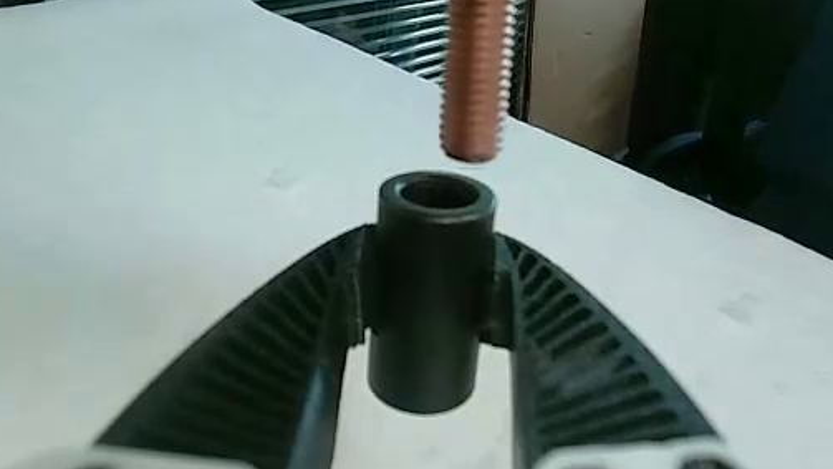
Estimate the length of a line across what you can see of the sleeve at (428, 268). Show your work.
Physical span ≈ 4.3 cm
Opposite edges: (415, 414), (437, 171)
Span in the image = sqrt((437 - 415)^2 + (414 - 171)^2) = 244 px
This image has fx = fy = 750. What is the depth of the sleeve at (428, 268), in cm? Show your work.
Depth = focal length * physical span / span in the image = 750 * 4.3 / 244 = 13.2 cm
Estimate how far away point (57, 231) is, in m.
0.353
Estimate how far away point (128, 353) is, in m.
0.292
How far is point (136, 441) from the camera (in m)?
0.079
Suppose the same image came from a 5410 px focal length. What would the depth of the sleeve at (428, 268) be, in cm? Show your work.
Depth = focal length * physical span / span in the image = 5410 * 4.3 / 244 = 95.3 cm
